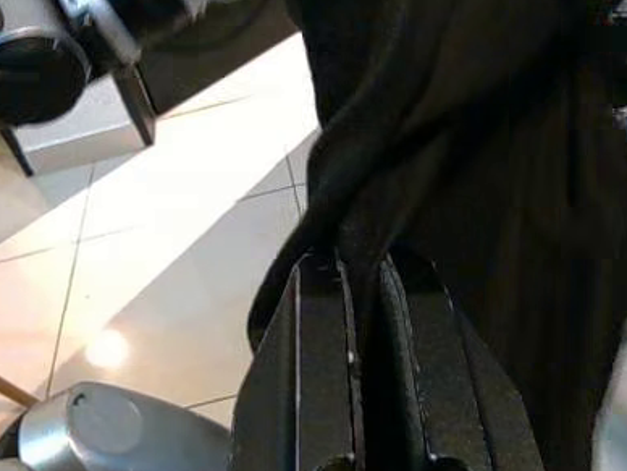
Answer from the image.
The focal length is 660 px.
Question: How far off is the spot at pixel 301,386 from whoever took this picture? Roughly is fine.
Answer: 0.07 m

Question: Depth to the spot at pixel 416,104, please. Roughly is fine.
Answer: 0.11 m

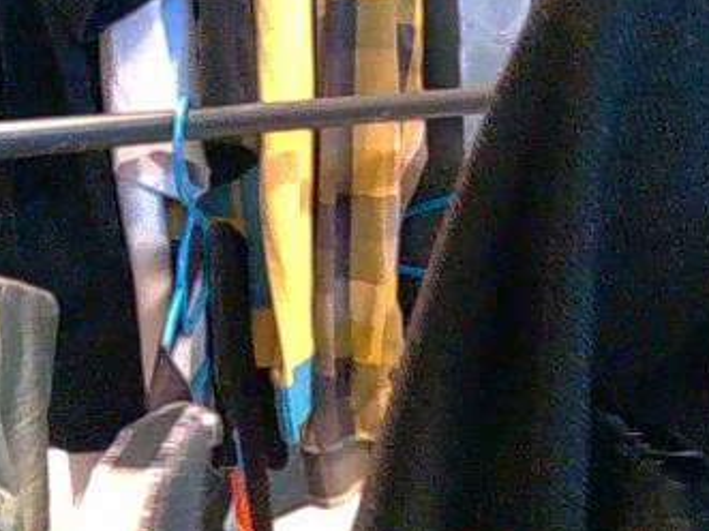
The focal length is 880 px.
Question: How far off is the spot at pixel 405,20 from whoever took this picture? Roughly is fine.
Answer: 0.61 m

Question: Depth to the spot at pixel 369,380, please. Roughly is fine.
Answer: 0.64 m

